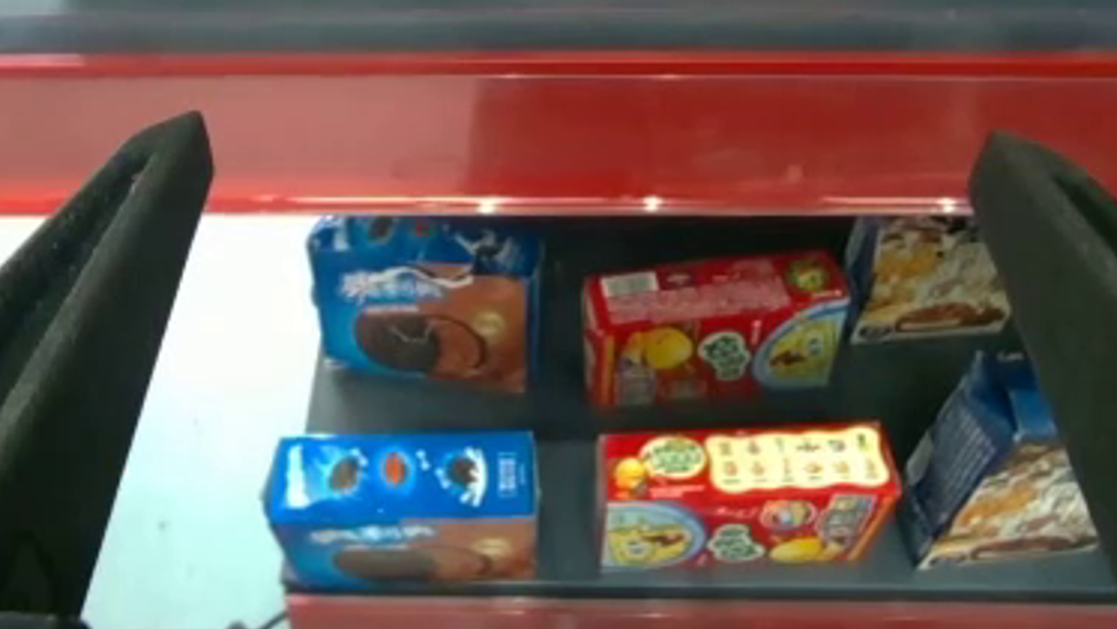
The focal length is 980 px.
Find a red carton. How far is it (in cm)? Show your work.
Position in the image: (714, 327)
Opposite edges: (584, 342), (847, 317)
Size in pixels = √((847 − 584)² + (342 − 317)²) = 264 px
True size ≈ 15.1 cm
Distance = focal length × true size ÷ size in pixels = 980 × 15.1 ÷ 264 = 56.1 cm
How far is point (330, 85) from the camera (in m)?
0.228
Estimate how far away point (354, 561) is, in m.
0.510
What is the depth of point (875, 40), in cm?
22.6
